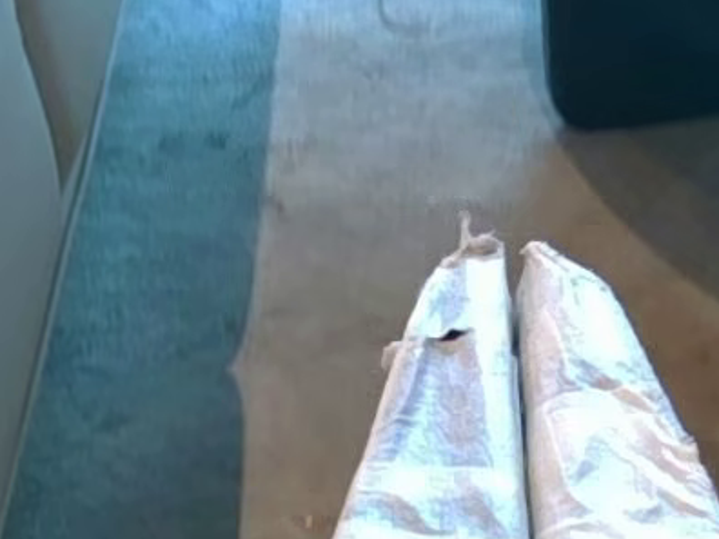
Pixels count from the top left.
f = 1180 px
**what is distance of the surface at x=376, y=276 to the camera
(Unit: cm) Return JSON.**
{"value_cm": 107.7}

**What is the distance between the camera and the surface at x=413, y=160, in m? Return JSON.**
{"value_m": 1.183}

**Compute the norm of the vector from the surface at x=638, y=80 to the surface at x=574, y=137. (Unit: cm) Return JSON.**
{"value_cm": 8.6}

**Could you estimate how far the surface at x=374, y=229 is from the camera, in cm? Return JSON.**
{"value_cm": 111.9}

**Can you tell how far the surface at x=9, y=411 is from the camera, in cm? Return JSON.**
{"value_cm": 70.7}

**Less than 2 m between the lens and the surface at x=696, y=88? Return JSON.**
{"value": true}

